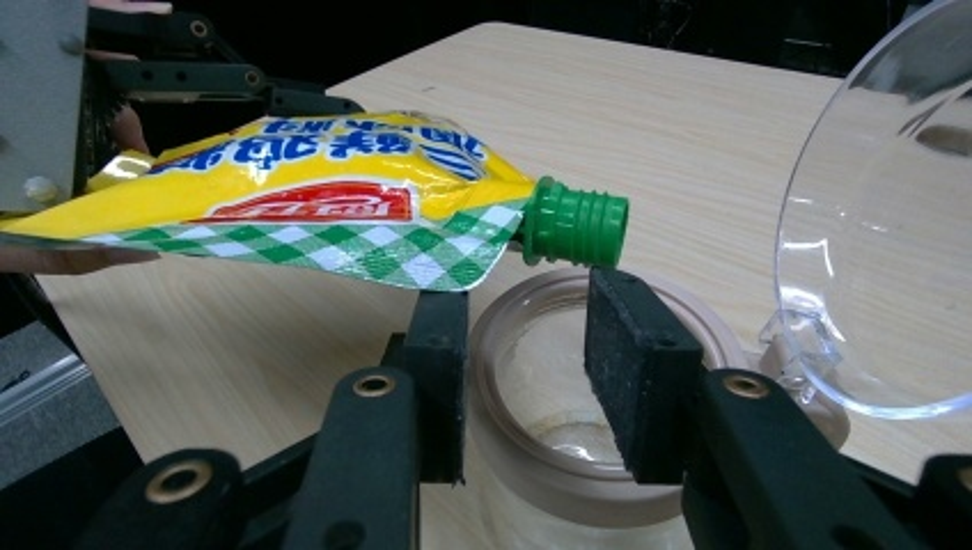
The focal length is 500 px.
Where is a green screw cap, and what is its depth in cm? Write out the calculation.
Pixel: (576, 221)
Edges: (525, 217), (621, 239)
Size in the image = √((621 - 525)² + (239 - 217)²) = 98 px
True size ≈ 2.0 cm
Depth = focal length × true size / size in the image = 500 × 2.0 / 98 = 10.2 cm
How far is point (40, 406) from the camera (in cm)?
111.7
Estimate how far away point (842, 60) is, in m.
1.664
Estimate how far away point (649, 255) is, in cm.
31.0
